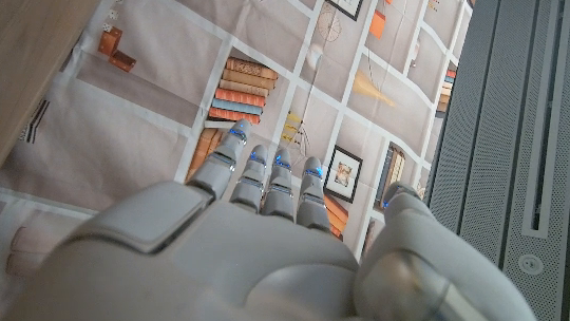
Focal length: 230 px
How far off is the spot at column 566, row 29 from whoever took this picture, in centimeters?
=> It's 111.2 cm away.
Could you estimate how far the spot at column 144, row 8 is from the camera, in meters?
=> Somewhere near 0.434 m.
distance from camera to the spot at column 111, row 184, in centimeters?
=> 41.4 cm, roughly.
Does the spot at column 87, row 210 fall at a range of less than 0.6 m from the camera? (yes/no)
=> Yes
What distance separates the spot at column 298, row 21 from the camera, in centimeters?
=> It's about 54.2 cm away.
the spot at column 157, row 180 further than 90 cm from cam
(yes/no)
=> No
